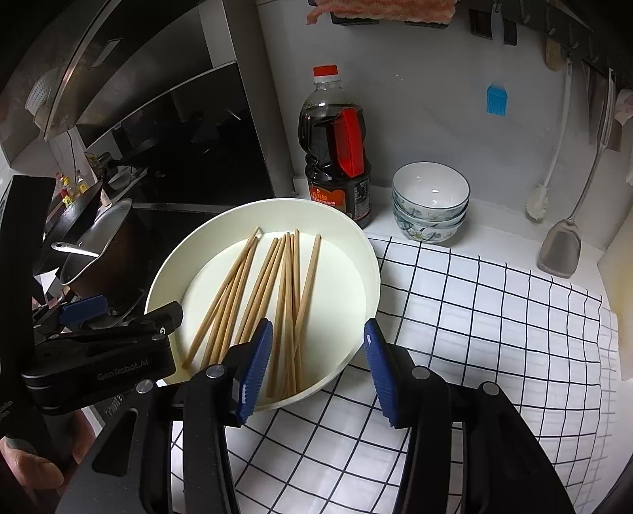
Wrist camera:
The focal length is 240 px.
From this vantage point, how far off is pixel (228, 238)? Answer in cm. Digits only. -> 37.0
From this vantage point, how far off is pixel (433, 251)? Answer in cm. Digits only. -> 32.7
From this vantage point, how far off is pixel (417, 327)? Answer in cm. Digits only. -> 27.7
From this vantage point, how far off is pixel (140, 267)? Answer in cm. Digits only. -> 30.7
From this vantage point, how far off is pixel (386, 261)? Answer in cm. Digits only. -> 33.5
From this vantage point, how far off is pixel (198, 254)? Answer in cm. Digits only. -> 34.5
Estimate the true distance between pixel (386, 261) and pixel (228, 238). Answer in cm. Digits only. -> 24.5
